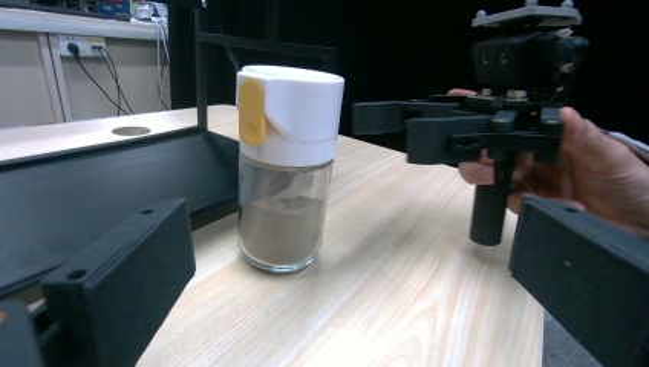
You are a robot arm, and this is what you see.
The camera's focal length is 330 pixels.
In terms of distance from the camera, does the surface at <101, 90> exceed the surface at <463, 69>?
Yep

Between the surface at <372, 207> and the surface at <91, 161>, what's the distance in cm?
28.6 centimetres

Which is the more faraway one, the surface at <179, 120> or the surface at <181, 22>?
The surface at <181, 22>

Estimate depth: the surface at <429, 132>. (Unit: cm)
17.4 centimetres

Work out how far the surface at <181, 22> is from the surface at <429, 132>. (Unit: cm)
148.4 centimetres

Estimate, in the real 3D scene, the distance from the surface at <463, 69> to the surface at <101, 90>. (Unit: cm)
148.9 centimetres

What's the distance to the surface at <372, 207> from the camera position in cm?
33.4 centimetres

Please tell me the depth of the surface at <91, 161> as seen from the camera. (Unit: cm)
33.1 centimetres

